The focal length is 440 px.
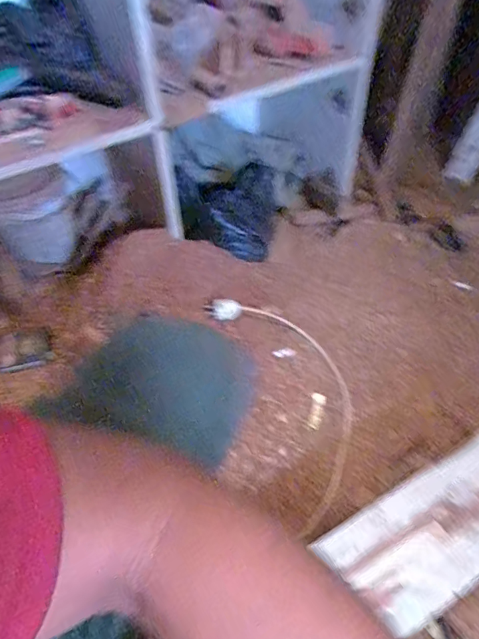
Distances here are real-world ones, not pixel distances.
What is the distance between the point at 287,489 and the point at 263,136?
843mm

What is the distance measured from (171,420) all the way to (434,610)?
1.390 ft

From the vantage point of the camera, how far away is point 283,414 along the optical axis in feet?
2.403

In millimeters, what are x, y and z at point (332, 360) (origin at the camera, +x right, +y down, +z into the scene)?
(171, 75, 810)

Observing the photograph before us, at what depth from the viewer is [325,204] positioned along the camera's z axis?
1119mm

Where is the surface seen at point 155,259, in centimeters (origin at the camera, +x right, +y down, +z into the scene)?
(-15.7, -11.1, 81.8)

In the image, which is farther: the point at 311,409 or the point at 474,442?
the point at 311,409

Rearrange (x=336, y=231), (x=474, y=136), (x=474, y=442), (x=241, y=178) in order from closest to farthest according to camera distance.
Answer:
(x=474, y=442) < (x=241, y=178) < (x=336, y=231) < (x=474, y=136)

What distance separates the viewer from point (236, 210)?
937 millimetres

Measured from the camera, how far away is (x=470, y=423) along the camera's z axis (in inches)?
28.37

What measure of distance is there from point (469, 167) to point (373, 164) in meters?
0.281

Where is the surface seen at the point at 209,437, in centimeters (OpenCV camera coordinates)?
(-4.8, 18.7, 69.8)

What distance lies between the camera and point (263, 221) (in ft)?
3.188

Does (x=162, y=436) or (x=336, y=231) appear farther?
(x=336, y=231)

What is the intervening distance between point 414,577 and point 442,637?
9.0 centimetres

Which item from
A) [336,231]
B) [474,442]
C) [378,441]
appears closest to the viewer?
[474,442]

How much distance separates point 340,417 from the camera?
729 millimetres

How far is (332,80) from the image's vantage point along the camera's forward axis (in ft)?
3.189

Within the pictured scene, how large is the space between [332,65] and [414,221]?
0.429 m

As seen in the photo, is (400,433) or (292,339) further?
(292,339)

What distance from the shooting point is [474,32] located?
1.110 m

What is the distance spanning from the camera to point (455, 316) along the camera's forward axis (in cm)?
89.8
